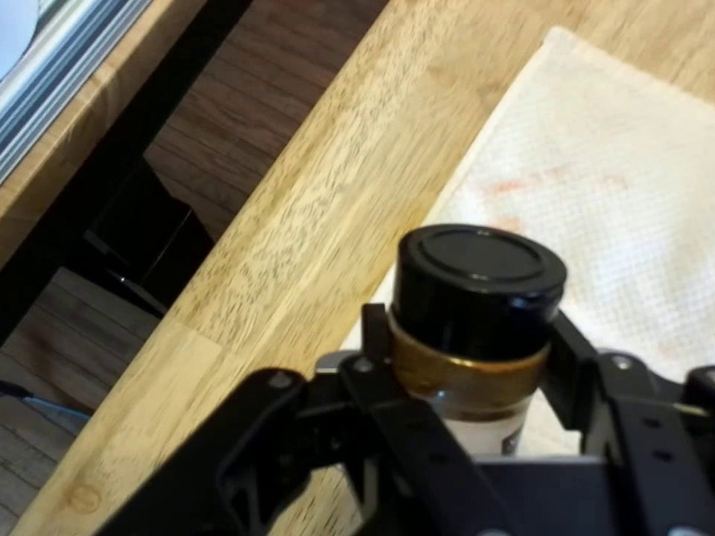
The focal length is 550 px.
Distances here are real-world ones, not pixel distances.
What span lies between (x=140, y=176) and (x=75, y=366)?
32.67 inches

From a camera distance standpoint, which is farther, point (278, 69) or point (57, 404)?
point (278, 69)

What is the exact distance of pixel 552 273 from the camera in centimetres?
14.3

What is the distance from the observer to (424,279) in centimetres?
13.6

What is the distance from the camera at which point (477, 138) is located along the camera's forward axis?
299mm

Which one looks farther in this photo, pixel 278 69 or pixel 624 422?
pixel 278 69

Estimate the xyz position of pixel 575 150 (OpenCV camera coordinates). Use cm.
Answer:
(11.8, -6.4, 29.6)

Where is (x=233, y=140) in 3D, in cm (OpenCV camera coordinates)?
(-30.0, -31.0, 132.7)

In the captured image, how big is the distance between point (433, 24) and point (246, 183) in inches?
40.04

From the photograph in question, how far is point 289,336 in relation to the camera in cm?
27.0

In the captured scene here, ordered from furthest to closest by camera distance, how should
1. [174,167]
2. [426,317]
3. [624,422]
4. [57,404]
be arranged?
[174,167], [57,404], [426,317], [624,422]

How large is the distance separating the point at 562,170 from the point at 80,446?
277 millimetres

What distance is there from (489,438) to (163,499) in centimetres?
8.9

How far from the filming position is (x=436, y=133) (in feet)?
0.991

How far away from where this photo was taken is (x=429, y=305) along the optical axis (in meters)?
0.136

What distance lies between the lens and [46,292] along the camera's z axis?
120.1 cm

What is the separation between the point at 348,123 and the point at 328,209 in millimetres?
52

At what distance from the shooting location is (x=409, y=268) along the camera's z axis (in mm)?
140

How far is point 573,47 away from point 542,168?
8.3 cm

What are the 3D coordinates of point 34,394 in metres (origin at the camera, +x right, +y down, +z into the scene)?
(-0.668, 0.262, 1.135)

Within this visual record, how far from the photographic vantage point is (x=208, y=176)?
4.256ft

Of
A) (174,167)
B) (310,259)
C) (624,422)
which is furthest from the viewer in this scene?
(174,167)

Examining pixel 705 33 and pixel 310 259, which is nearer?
pixel 310 259
